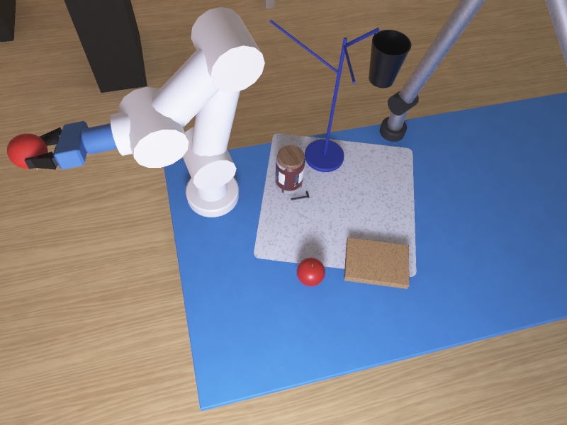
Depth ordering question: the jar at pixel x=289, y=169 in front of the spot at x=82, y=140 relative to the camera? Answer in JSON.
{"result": false}

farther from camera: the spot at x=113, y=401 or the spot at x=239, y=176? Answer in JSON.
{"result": "spot at x=113, y=401"}

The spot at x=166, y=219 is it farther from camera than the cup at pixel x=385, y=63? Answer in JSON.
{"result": true}

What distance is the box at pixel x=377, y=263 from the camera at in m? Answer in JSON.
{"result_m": 1.19}

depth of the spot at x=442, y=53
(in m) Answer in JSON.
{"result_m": 1.11}

